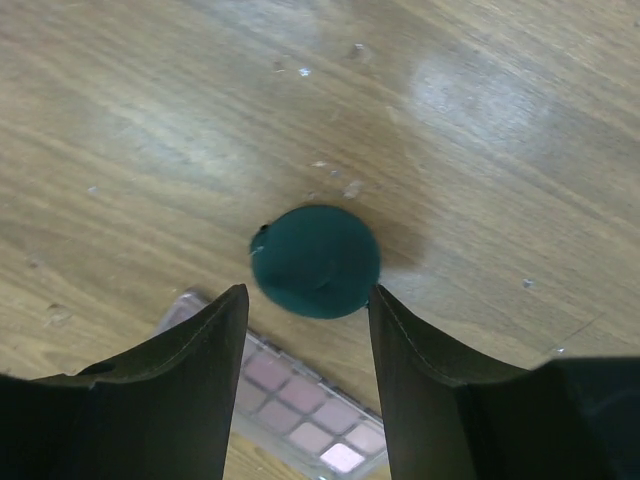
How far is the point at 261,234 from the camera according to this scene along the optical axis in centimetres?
16.3

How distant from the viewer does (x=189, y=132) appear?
0.150m

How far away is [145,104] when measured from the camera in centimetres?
14.8

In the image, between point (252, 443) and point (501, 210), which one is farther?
point (252, 443)

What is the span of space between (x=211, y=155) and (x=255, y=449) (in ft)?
0.543

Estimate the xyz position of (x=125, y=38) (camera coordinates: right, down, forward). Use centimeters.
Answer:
(-7.1, -7.3, 13.9)

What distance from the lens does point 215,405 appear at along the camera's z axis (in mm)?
104

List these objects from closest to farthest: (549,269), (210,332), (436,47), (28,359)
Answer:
(210,332)
(436,47)
(549,269)
(28,359)

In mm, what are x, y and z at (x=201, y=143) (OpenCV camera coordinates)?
(-47, -38, 152)

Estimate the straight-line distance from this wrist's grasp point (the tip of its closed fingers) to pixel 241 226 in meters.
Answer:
0.041

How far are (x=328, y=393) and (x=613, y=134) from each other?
0.518ft

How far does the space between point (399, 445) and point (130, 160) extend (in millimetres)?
142

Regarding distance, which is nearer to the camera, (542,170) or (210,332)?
(210,332)

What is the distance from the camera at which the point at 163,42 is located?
0.138 meters

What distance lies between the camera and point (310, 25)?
131 millimetres

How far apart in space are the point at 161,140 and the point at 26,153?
0.061 meters

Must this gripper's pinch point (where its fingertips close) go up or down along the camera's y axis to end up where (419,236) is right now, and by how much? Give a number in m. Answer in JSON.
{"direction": "up", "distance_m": 0.022}

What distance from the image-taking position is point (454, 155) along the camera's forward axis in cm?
14.3

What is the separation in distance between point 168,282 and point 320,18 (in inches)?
4.99

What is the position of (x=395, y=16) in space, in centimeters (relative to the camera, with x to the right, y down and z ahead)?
(2.4, -7.4, 12.7)

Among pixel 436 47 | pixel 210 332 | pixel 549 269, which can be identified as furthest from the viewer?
pixel 549 269

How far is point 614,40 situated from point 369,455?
0.672 feet

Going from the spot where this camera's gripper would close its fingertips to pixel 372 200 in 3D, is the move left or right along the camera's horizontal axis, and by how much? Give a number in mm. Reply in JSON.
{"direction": "right", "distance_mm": 25}

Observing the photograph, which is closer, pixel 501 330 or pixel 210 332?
pixel 210 332

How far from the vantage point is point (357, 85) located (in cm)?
13.7

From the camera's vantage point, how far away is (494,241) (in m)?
0.154

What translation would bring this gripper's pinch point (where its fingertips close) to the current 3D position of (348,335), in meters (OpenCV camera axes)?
(0.018, 0.023, 0.031)
